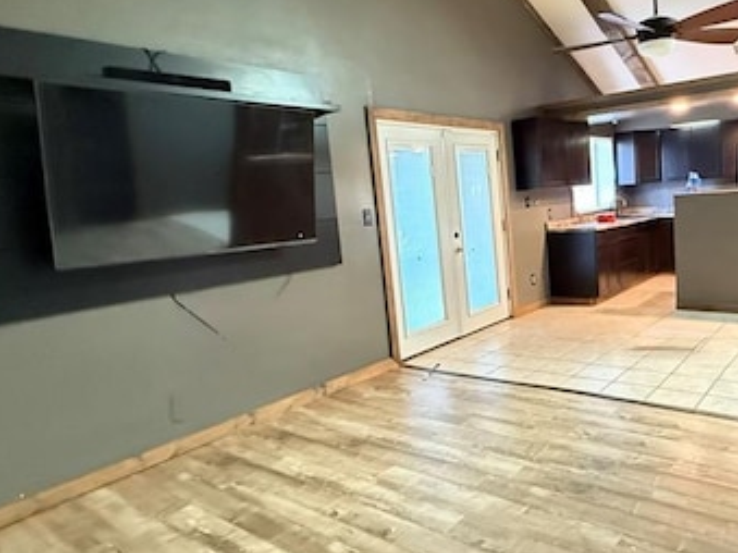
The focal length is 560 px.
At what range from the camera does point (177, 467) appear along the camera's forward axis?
3.42 m

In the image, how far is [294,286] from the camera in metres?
4.14

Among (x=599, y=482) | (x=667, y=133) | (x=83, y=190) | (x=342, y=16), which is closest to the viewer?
(x=599, y=482)

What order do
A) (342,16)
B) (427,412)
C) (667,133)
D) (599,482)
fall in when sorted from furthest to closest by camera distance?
(667,133) → (342,16) → (427,412) → (599,482)

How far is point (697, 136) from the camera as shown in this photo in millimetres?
7540

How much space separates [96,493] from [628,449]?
276cm

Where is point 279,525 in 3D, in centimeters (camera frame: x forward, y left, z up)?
(261, 35, -110)

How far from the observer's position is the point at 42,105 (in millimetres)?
2866

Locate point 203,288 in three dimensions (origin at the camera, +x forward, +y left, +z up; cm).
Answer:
(369, 95, -7)

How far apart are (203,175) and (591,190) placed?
6.02 m

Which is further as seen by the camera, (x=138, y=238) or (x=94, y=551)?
(x=138, y=238)

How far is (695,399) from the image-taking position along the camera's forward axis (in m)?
3.13

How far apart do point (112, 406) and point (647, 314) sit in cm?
475

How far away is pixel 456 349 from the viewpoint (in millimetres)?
5058

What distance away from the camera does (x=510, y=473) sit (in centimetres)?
268

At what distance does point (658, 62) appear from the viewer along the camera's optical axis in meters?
6.65

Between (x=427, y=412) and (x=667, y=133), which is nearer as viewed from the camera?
(x=427, y=412)

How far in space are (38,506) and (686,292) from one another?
18.2ft

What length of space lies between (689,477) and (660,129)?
712 centimetres

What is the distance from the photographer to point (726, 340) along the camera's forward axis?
4.20 meters

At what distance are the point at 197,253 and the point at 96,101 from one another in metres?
0.91

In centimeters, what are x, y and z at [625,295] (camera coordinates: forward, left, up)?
(654, -329, -24)

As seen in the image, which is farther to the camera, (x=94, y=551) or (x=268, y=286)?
(x=268, y=286)
